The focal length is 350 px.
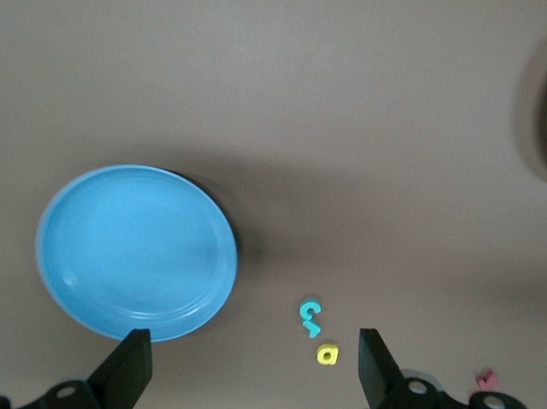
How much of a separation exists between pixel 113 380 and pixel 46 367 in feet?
1.319

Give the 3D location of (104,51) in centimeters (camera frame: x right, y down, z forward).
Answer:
(-15.9, -14.5, 33.0)

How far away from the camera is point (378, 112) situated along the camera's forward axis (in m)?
0.363

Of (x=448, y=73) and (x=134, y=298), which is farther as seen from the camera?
(x=134, y=298)

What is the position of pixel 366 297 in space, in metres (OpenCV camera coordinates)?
(0.113, 0.112, 0.423)

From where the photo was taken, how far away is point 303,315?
0.419 m

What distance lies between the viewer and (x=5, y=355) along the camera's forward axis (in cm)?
41.5

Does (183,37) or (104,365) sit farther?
(183,37)

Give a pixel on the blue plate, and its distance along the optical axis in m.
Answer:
(134, 253), 0.384 m

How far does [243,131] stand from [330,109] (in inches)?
3.62

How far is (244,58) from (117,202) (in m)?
0.196

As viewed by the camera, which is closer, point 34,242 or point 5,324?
point 34,242

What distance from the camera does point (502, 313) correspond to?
0.444 meters

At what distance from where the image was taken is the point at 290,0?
32.8cm

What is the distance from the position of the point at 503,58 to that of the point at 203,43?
30.4cm

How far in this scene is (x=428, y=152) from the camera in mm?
378

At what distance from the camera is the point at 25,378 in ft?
1.398

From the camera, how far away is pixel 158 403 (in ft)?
1.475
